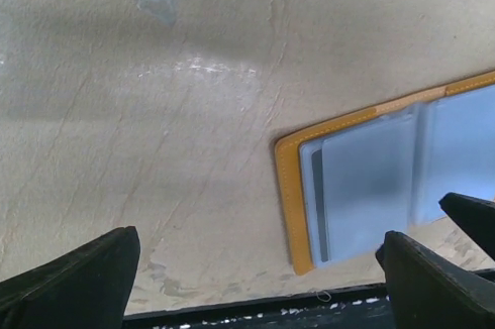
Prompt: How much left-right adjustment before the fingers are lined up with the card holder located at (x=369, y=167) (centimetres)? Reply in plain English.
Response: The off-center distance of the card holder located at (x=369, y=167) from the gripper centerline is 5.7 cm right.

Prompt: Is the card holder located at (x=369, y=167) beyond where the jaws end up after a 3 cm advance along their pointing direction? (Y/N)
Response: Y

